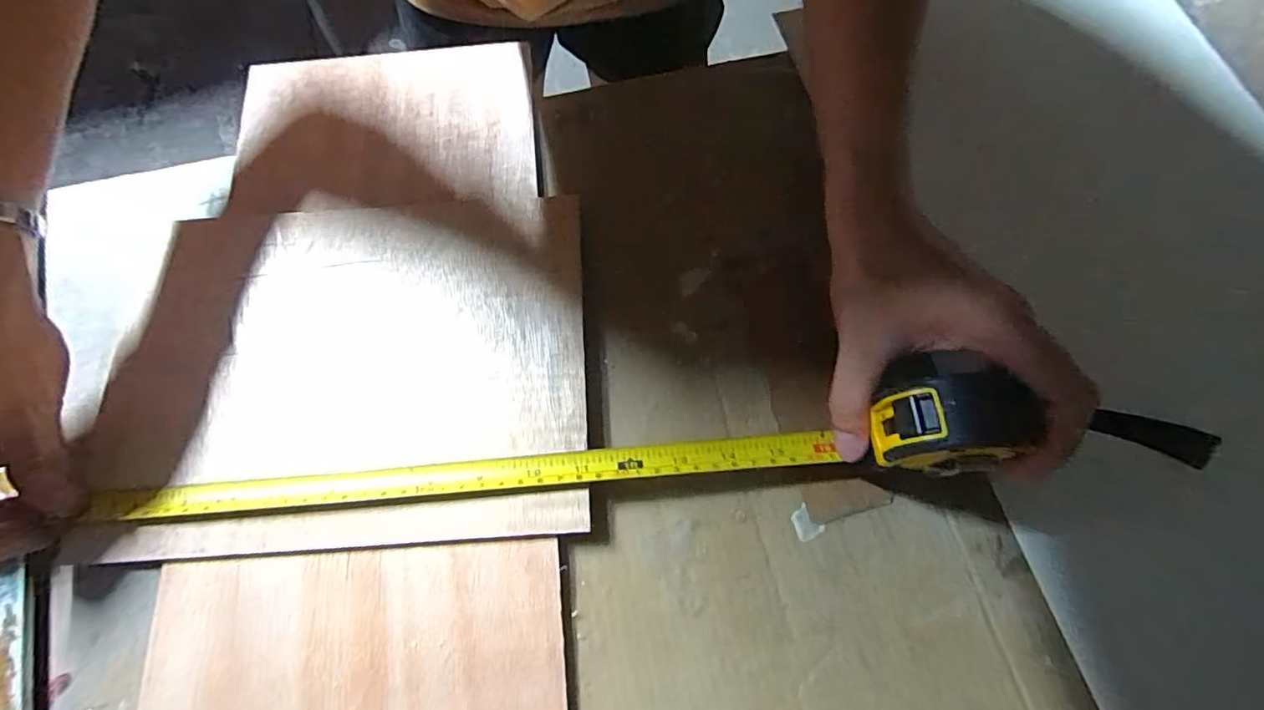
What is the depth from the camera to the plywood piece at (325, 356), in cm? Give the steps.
Edges: (76, 442), (587, 406)
Real size parallel to the image plane ≈ 29.0 cm
Apparent size = √((587 - 76)² + (442 - 406)²) = 512 px
Focal length ≈ 540 px
Depth = focal length × real size / apparent size = 540 × 29.0 / 512 = 30.6 cm
